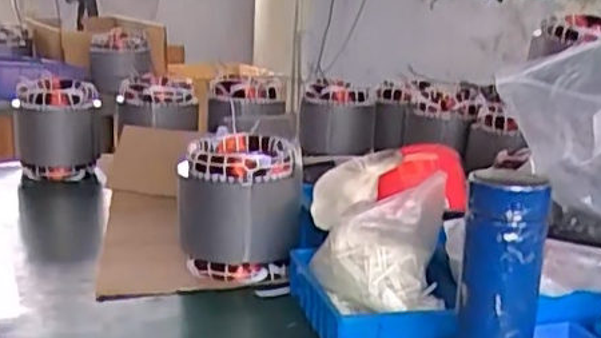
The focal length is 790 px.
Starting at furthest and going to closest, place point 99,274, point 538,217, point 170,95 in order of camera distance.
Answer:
point 170,95 → point 99,274 → point 538,217

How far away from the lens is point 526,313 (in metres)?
0.649

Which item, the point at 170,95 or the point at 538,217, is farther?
the point at 170,95

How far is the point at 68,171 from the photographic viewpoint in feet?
4.686

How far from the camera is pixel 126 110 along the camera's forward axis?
1.521 metres

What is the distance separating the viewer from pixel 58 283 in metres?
0.991

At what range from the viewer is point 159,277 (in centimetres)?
97.9

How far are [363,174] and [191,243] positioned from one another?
0.254 m

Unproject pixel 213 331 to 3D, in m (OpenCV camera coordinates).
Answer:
(-0.092, 0.171, 0.822)

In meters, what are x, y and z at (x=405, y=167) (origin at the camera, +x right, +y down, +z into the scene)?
(0.129, -0.001, 0.995)

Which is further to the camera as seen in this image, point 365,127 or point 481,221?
point 365,127

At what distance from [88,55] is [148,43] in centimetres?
18.9

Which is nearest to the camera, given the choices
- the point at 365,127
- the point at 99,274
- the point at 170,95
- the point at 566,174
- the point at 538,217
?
the point at 538,217

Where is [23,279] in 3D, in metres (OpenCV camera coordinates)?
(-0.352, 0.141, 0.980)

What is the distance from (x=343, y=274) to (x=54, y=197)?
763 millimetres

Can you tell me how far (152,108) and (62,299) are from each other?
0.671m

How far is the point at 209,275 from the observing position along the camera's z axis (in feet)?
3.233

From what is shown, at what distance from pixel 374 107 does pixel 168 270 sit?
838 millimetres

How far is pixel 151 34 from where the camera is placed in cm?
204.0

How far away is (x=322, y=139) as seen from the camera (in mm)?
1709

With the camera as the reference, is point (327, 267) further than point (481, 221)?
Yes

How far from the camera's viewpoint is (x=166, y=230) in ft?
3.840

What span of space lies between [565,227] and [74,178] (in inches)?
35.61
